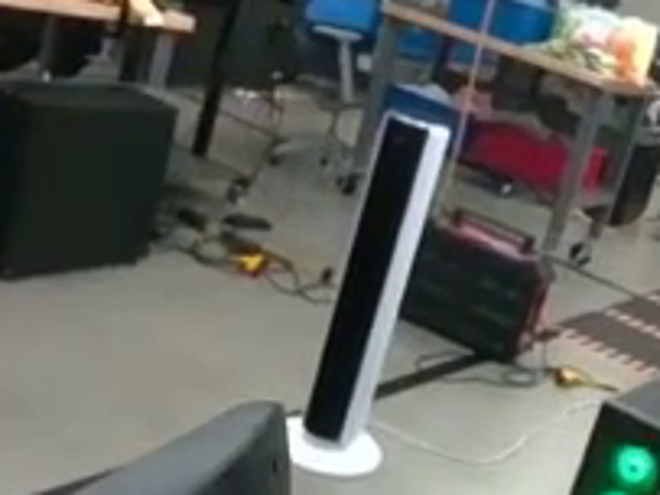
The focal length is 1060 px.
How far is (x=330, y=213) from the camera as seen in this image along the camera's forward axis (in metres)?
4.920

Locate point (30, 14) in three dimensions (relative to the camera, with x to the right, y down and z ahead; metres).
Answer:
(-0.922, -0.738, 3.601)

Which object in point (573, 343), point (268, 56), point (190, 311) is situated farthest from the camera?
point (268, 56)

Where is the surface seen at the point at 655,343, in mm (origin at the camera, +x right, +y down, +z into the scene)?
(1390, 410, 4347)

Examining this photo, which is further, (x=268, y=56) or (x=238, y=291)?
(x=268, y=56)

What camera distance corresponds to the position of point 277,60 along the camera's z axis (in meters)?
4.842

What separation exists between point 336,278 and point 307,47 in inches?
52.46

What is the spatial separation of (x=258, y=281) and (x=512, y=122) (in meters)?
1.605

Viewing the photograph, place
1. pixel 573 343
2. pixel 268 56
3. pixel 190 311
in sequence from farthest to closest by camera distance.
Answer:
pixel 268 56
pixel 573 343
pixel 190 311

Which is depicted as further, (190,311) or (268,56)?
(268,56)

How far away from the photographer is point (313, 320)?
371.0 centimetres

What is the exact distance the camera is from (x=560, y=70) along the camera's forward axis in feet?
14.435

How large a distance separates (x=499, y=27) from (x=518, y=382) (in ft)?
5.876

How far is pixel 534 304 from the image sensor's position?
3743mm

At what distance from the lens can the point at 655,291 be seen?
5.037 m

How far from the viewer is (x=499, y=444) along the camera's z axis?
3.111 meters

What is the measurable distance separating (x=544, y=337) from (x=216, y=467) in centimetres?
413.2

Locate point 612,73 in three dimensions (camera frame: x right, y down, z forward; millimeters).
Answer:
(1244, -768, 4513)

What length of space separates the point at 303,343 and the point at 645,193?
274.0 cm

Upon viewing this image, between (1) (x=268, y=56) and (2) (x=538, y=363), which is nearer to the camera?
(2) (x=538, y=363)

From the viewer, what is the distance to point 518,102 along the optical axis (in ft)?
16.418

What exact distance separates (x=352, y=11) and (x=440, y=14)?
42.7cm

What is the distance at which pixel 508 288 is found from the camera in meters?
3.712
